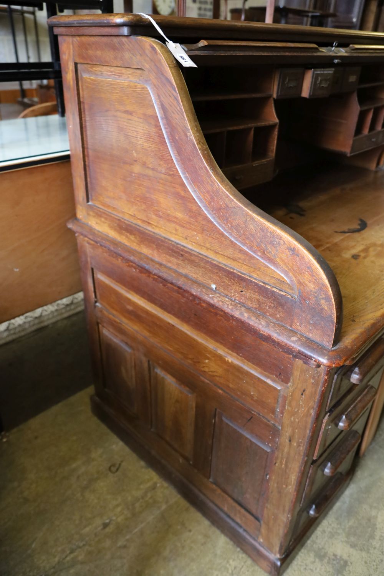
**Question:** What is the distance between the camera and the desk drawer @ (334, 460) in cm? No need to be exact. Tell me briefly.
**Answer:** 155 cm, roughly.

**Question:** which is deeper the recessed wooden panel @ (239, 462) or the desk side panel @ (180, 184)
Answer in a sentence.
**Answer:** The recessed wooden panel is more distant.

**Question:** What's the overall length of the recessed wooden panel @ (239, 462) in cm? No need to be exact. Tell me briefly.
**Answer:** Estimated 28 cm.

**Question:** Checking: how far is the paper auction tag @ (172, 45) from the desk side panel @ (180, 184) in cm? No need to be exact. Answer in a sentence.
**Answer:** It comes to 28 cm.

